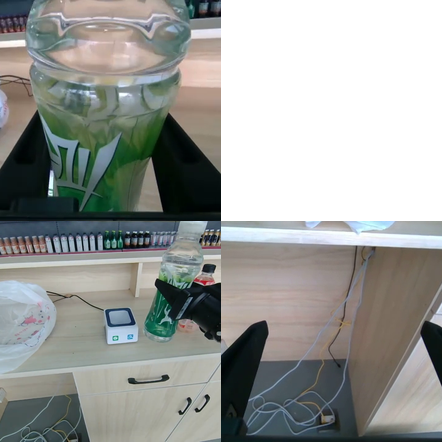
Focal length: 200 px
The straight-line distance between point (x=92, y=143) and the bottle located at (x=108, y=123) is 0.5 inches.
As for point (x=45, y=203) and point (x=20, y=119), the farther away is point (x=20, y=119).
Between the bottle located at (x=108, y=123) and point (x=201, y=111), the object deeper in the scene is point (x=201, y=111).
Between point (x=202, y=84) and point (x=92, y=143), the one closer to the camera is point (x=92, y=143).
